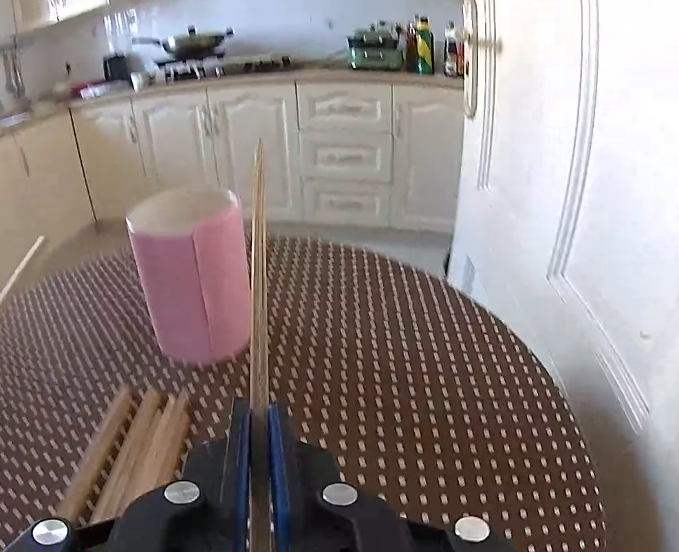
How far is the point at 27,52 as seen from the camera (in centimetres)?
184.1

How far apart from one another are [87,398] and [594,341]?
1.521 ft

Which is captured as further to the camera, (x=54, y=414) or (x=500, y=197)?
(x=500, y=197)

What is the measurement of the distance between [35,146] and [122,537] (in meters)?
2.12

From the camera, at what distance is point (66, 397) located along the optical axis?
24.8 cm

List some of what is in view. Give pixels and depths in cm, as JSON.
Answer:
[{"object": "stove", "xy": [195, 71], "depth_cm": 178.5}]

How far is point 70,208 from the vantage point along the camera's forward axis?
6.098 feet

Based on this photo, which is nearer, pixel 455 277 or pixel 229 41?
pixel 455 277

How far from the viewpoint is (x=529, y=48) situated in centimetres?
48.9

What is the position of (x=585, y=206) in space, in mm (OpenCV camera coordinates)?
(276, -80, 411)

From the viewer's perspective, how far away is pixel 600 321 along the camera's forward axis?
379 millimetres

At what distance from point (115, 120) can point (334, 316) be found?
77.35 inches

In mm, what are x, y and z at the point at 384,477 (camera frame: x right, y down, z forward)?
(28, 108, 214)

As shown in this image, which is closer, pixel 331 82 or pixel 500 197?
pixel 500 197

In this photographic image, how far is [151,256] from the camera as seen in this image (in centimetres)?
24.9

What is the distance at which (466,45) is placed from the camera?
2.235 ft

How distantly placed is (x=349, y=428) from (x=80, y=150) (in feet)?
7.36

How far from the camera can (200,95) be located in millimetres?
1700
